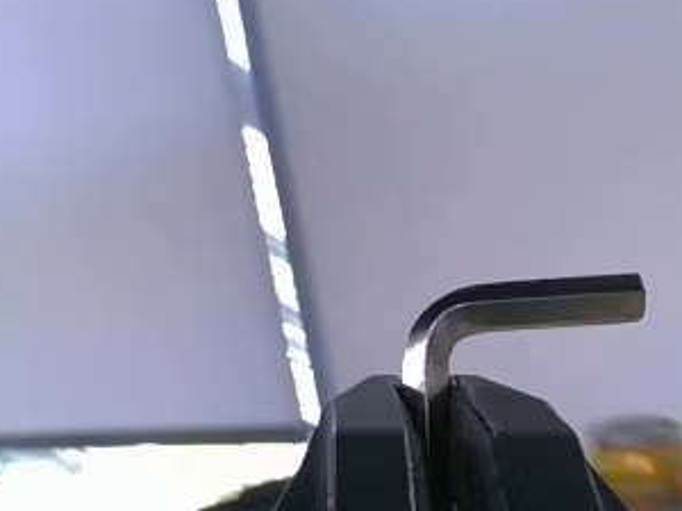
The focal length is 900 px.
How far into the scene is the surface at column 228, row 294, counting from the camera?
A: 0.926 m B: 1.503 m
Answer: A
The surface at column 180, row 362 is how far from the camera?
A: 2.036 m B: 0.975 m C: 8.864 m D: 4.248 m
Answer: B
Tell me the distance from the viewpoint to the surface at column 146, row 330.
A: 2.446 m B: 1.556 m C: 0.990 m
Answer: C
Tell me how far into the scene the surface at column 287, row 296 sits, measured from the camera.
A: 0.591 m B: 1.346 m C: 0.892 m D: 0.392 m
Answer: C
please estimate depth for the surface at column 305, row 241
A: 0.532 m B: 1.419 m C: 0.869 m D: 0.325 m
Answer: C
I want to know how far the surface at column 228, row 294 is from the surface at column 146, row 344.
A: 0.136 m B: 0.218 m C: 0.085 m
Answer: A
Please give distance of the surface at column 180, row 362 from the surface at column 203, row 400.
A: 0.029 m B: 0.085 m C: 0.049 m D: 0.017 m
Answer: C
